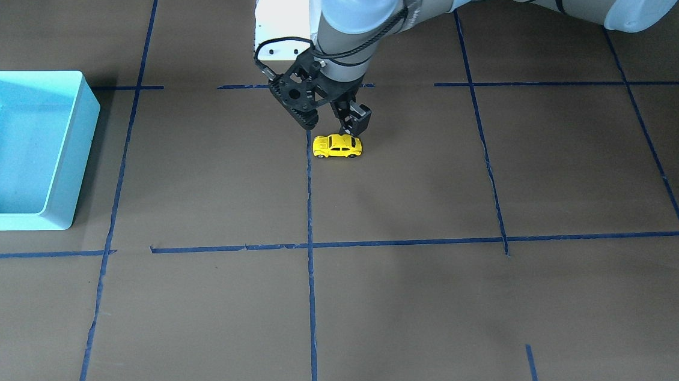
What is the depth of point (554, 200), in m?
0.897
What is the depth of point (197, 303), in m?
0.780
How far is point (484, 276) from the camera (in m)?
0.819
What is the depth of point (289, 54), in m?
1.019
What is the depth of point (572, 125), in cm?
98.1
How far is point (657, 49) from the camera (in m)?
1.095
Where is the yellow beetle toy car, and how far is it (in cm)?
(330, 145), 89.7 cm
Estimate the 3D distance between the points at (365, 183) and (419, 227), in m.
0.146
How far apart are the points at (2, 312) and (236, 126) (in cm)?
56.2
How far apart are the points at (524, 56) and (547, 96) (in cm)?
12.8
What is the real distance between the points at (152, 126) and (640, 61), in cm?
121.8
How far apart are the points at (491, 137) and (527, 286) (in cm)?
34.7
